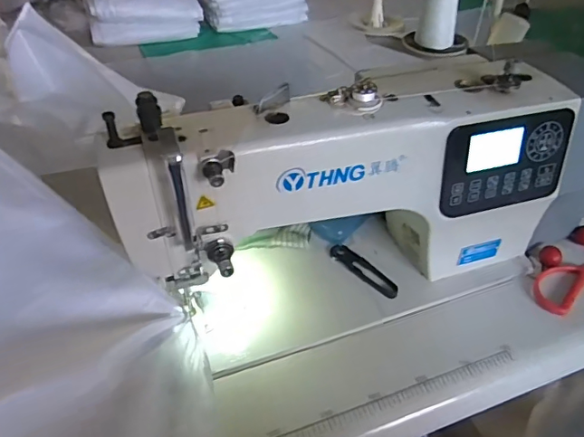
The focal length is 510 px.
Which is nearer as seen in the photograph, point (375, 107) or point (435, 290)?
point (375, 107)

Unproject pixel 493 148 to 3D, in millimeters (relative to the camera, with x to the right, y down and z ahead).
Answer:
(206, -71, 496)

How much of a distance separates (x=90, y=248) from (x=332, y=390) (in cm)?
29.4

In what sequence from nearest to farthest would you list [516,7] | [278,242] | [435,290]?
1. [435,290]
2. [278,242]
3. [516,7]

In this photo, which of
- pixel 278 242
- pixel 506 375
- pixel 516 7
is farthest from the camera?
pixel 516 7

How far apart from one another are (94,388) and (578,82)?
1.963 feet

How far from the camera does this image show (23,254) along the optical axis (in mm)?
531

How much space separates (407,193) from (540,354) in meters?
0.234

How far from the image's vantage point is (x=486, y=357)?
529 millimetres

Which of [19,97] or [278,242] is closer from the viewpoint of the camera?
[278,242]

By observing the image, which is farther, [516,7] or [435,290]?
[516,7]

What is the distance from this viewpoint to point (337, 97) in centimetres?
46.8

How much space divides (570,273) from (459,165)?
0.243m

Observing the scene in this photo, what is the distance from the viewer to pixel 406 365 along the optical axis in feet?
1.686

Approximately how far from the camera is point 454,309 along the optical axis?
56.0 cm

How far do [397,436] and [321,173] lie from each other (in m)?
0.261

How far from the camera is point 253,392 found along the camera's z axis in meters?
0.492

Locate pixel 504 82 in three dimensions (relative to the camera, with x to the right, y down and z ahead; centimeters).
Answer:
(21.5, -13.7, 48.8)

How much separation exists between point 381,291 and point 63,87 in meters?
1.016

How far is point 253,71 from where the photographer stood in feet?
8.995

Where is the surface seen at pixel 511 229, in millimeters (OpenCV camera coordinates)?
(277, 13, 616)

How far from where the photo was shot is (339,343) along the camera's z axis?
1.714 ft

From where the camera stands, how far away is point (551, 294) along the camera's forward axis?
0.577 m
